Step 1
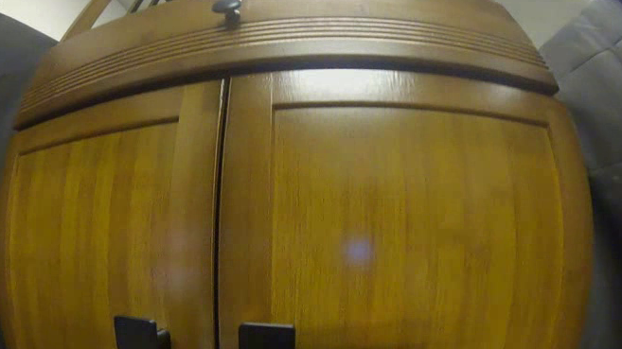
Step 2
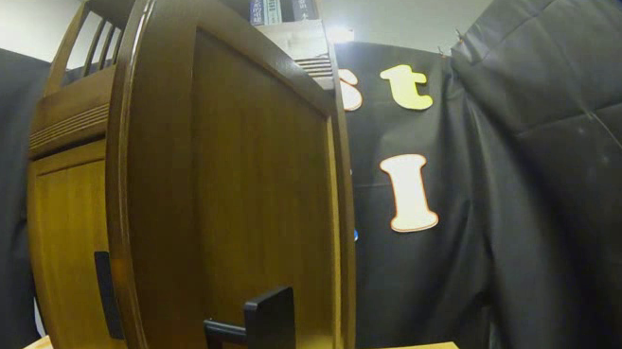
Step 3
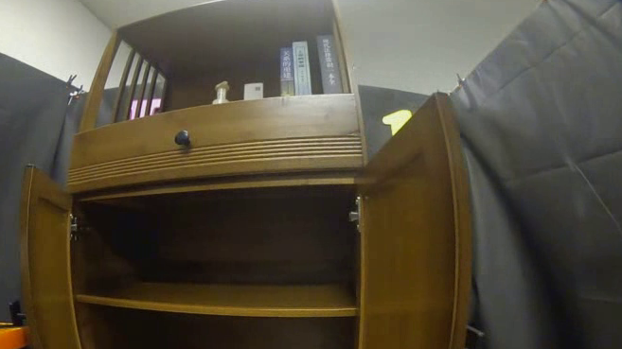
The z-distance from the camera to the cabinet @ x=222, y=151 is 18.4 in.
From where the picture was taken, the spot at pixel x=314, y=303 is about 17.2 in away.
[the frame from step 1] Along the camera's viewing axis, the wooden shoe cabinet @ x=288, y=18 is 9.3 in out.
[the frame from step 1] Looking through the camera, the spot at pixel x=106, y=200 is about 7.7 in away.
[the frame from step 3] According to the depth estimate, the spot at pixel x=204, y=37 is 29.6 in from the camera.
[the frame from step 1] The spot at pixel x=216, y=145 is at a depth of 8.1 in.
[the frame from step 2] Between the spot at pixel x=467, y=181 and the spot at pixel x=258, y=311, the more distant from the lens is the spot at pixel x=467, y=181.
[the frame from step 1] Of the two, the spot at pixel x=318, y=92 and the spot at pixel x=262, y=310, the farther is the spot at pixel x=318, y=92.
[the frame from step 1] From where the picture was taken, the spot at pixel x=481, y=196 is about 7.0 in away.
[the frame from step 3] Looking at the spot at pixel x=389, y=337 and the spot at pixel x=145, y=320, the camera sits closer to the spot at pixel x=389, y=337.
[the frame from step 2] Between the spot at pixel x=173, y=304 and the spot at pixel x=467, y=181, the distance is 41.9 in.
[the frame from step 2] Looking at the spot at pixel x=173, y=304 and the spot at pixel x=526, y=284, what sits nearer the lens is the spot at pixel x=173, y=304.
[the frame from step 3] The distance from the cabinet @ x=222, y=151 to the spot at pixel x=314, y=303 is 12.1 in.
